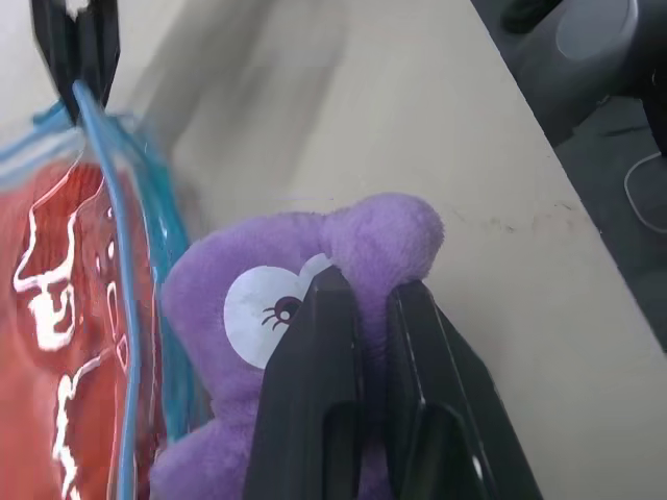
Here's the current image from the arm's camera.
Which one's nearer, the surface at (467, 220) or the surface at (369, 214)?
The surface at (369, 214).
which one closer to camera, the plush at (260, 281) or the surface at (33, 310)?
The plush at (260, 281).
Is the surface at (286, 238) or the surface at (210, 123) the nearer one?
The surface at (286, 238).
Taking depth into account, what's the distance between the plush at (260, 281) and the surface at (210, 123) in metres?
0.20 m.
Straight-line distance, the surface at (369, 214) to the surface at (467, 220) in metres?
0.11 m.
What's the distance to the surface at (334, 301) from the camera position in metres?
0.07 m.
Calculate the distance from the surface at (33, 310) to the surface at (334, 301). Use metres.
0.14 m.
